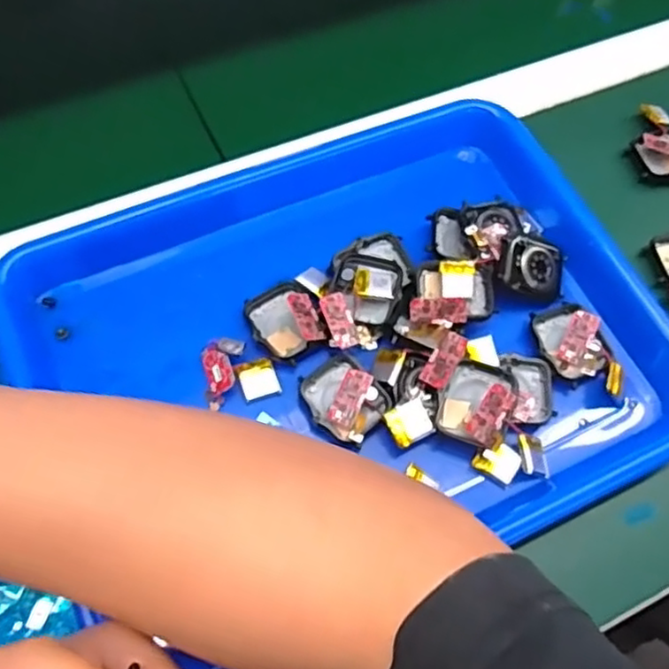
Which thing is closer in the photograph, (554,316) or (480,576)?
(480,576)

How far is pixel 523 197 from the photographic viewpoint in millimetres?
434

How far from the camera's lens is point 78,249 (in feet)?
1.234

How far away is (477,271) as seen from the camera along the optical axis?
0.377m

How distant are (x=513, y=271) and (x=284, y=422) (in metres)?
0.154

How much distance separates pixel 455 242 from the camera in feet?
1.313

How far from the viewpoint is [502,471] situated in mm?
342

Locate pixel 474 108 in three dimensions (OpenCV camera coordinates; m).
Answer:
(0.089, -0.143, 0.424)

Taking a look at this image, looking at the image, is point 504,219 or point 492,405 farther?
point 504,219

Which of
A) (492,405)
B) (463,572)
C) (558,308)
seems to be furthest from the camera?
(558,308)

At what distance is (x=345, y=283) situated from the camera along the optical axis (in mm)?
374

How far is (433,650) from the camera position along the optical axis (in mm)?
169

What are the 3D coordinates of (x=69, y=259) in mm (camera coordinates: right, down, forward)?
(-148, -42, 374)

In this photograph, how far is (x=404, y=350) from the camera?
1.190 ft

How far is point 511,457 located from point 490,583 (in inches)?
6.58

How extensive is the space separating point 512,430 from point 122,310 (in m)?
0.230

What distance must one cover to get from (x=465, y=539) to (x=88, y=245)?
277 millimetres

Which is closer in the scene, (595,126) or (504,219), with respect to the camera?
(504,219)

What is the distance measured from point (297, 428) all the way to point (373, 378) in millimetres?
48

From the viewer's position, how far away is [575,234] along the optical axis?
417 millimetres

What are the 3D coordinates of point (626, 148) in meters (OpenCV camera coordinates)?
(0.199, -0.127, 0.454)

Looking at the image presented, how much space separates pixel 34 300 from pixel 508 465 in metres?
0.269

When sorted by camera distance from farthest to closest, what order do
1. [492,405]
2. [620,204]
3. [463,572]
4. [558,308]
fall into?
[620,204]
[558,308]
[492,405]
[463,572]
